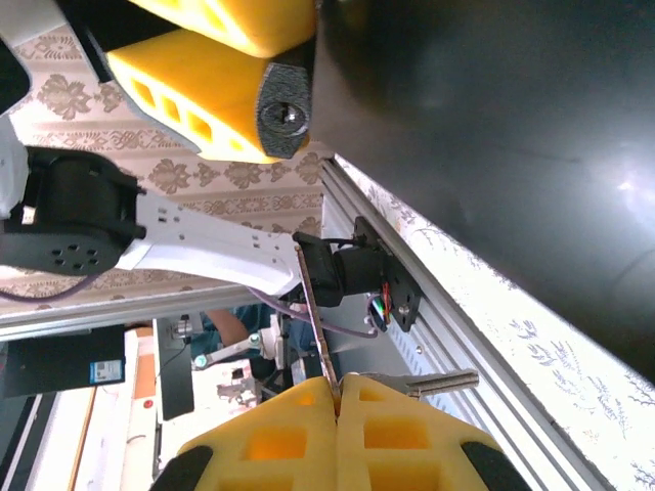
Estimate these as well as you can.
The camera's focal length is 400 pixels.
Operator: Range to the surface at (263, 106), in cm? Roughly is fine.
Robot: 9cm from the camera.
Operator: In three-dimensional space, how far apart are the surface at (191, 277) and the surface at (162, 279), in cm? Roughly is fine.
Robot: Close to 6cm.
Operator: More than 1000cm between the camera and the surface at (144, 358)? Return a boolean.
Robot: false
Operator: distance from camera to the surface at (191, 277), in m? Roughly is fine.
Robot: I'd estimate 0.85m.
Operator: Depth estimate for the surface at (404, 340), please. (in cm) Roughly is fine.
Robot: Estimated at 52cm.
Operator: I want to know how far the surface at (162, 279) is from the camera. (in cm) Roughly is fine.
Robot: Estimated at 83cm.
